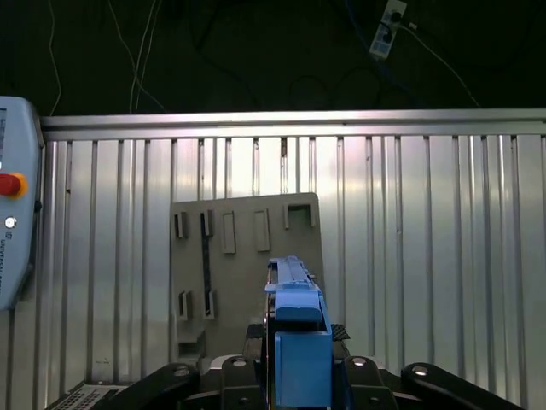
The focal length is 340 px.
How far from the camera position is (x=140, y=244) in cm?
48.3

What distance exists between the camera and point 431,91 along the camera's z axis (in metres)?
1.293

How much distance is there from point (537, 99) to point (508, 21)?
32.4 cm

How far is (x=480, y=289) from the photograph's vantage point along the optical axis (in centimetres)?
45.6

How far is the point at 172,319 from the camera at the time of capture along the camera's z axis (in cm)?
47.8

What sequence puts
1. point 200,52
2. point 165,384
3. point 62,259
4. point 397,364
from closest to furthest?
point 165,384
point 397,364
point 62,259
point 200,52

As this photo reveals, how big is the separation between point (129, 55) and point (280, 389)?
1.553 m

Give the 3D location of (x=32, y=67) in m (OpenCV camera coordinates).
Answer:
(-1.007, -0.603, 1.410)

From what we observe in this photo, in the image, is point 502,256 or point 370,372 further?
point 502,256

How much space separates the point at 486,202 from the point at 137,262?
1.632ft

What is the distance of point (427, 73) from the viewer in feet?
4.256

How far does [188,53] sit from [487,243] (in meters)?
1.288

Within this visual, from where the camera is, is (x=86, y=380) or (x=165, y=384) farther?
(x=86, y=380)

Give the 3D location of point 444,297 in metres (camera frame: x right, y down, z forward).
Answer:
(0.236, 0.119, 0.458)

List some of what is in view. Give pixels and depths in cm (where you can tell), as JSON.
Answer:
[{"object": "disk", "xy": [294, 342], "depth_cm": 12.5}, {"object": "red button", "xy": [11, 184]}, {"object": "holder plate", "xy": [244, 274], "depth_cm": 46.5}]

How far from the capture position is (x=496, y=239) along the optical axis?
1.506 ft

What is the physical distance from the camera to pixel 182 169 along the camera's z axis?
487 mm

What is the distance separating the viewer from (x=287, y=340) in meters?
0.125
